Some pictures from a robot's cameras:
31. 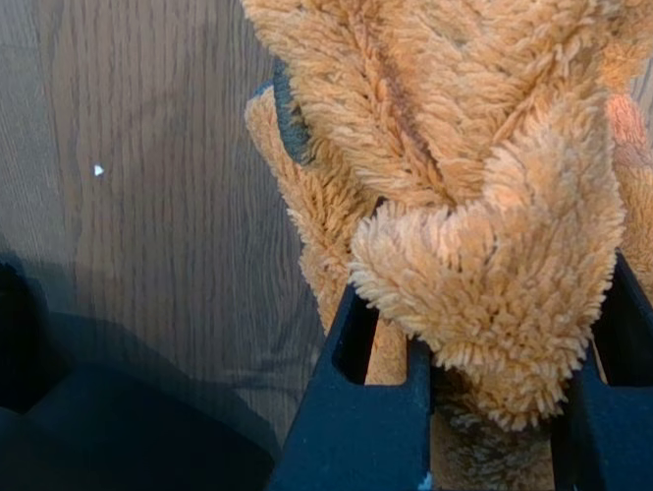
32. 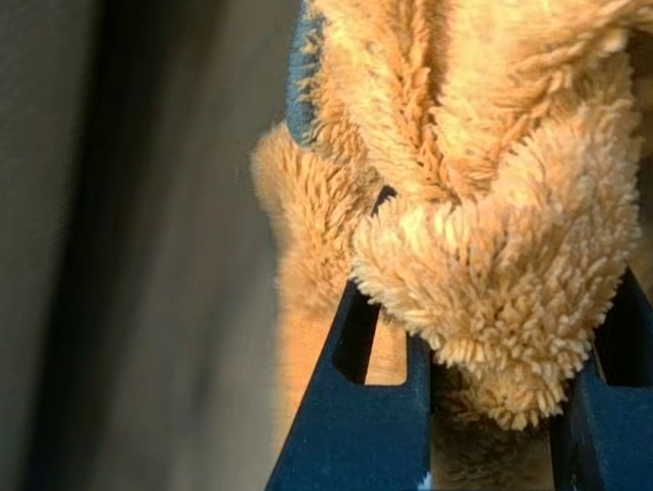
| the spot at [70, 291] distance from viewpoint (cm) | 24.1 |
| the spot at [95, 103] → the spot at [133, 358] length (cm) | 8.3 |
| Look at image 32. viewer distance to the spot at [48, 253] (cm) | 22.4 |
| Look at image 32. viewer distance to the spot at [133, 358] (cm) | 22.0 |
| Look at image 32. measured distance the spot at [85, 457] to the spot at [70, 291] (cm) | 6.1 |
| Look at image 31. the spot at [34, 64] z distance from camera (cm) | 40.4 |
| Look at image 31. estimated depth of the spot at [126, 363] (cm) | 50.4 |
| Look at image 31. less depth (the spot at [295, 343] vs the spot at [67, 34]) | spot at [67, 34] |
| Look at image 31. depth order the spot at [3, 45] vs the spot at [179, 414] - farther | spot at [179, 414] |
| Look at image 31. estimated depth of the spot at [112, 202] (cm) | 43.8 |
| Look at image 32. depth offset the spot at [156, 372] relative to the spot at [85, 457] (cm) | -3.5 |
